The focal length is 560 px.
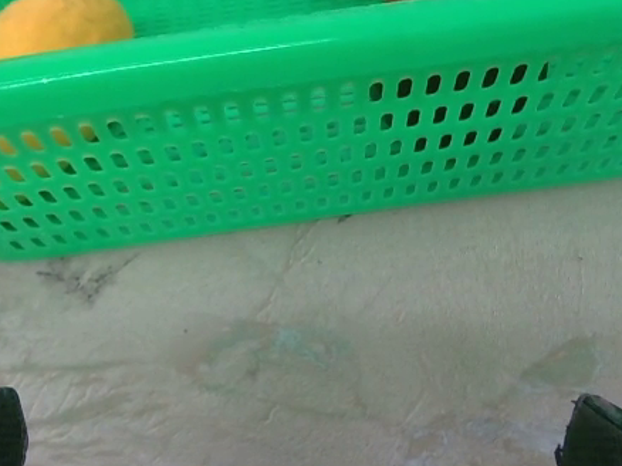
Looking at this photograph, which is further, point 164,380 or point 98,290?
point 98,290

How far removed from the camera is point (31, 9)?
20.3 centimetres

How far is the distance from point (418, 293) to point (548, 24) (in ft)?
0.306

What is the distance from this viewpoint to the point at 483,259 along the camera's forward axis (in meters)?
0.191

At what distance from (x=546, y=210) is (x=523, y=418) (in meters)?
0.078

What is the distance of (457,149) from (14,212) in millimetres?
131

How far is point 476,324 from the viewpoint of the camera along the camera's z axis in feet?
0.576

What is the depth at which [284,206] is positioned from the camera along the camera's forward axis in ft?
0.600

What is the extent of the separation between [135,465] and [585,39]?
155 mm

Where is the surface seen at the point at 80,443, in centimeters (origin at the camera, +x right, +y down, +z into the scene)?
(-6.7, 6.1, 15.9)

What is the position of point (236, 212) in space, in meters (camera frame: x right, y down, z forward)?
(-0.024, -0.007, 0.183)

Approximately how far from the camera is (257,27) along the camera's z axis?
110 millimetres

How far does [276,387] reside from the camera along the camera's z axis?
0.166 metres

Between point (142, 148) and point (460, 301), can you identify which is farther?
point (460, 301)

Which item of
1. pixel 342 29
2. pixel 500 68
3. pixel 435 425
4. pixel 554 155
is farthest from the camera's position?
pixel 554 155

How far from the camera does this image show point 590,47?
0.436 feet

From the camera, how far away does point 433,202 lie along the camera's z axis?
0.195 meters

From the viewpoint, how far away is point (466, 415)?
0.158 meters

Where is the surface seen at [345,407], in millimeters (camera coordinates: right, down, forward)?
(10, 50, 161)

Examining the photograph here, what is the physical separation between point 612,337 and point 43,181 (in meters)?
0.170

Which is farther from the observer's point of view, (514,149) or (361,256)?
(361,256)

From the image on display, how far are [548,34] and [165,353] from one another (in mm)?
137

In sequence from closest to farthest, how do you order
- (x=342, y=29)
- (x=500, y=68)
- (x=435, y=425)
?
(x=342, y=29) → (x=500, y=68) → (x=435, y=425)
